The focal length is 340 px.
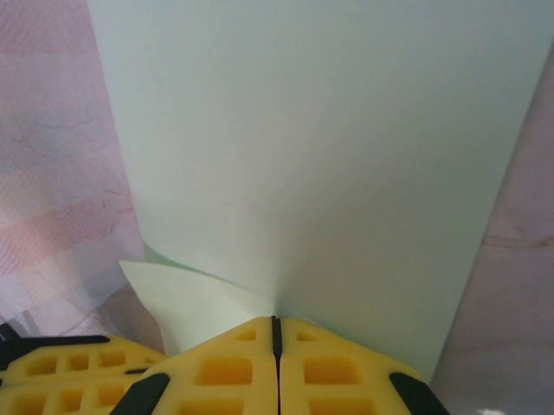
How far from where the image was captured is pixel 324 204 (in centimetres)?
7.3

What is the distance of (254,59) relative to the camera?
70 millimetres

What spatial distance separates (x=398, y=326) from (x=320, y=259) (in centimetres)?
2.2

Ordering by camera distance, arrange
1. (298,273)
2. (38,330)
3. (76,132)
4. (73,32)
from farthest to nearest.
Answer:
1. (38,330)
2. (76,132)
3. (73,32)
4. (298,273)

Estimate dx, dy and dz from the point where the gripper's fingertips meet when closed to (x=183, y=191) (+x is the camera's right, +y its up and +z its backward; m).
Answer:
(-0.028, 0.040, -0.008)

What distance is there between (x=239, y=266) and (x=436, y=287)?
5.3 centimetres

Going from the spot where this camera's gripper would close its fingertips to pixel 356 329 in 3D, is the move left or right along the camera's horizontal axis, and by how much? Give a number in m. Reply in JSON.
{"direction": "right", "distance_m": 0.018}

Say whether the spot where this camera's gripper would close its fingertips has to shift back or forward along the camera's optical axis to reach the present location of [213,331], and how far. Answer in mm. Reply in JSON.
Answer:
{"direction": "forward", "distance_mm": 28}

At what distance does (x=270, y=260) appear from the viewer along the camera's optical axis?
8.9 cm

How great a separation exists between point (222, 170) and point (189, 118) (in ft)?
0.053

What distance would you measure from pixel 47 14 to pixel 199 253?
9.3 centimetres

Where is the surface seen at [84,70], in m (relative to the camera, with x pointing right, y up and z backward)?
(-0.061, 0.045, -0.109)

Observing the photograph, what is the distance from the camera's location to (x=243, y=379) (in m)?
0.070

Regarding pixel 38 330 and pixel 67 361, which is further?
pixel 38 330

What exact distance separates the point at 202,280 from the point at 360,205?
0.214ft

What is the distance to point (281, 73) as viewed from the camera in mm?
68

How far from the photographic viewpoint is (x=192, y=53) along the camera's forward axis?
7.9 cm

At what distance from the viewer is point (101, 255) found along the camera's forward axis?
0.156 metres

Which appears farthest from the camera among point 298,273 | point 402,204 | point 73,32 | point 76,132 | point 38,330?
point 38,330

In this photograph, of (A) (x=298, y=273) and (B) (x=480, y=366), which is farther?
(A) (x=298, y=273)

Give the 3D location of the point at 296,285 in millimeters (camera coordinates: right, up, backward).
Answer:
(6, -20, -87)

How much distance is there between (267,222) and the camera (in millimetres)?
85

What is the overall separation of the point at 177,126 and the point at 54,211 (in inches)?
4.70

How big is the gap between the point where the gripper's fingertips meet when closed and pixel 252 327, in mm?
13

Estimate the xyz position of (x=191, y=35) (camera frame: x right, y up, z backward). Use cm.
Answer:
(-1.9, 4.0, -7.8)

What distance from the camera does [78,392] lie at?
12.0 cm

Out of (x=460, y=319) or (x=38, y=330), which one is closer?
(x=460, y=319)
